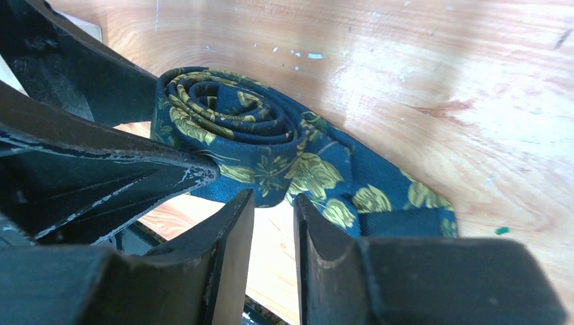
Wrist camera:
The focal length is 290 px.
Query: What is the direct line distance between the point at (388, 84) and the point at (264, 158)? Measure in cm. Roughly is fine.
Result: around 7 cm
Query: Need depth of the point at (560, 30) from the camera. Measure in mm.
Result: around 113 mm
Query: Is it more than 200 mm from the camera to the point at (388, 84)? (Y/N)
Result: N
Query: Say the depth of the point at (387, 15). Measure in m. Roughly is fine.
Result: around 0.14 m
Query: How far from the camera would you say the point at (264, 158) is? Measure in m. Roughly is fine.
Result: around 0.14 m
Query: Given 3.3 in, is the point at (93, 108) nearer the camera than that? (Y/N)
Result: N
